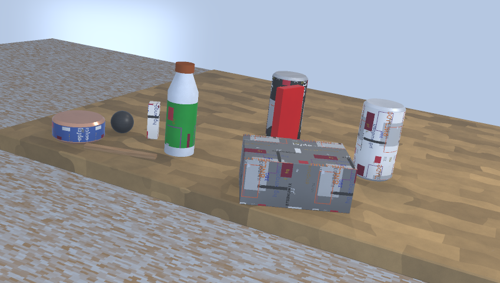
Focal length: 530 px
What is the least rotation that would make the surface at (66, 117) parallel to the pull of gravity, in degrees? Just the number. 90
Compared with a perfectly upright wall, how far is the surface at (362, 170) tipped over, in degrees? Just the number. 0
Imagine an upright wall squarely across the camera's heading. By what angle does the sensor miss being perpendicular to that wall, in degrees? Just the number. 71
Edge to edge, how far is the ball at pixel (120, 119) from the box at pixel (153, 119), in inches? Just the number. 1
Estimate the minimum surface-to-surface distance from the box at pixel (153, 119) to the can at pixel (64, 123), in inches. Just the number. 3
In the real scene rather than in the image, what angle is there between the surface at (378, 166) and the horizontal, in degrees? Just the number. 90
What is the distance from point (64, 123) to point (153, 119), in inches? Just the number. 6
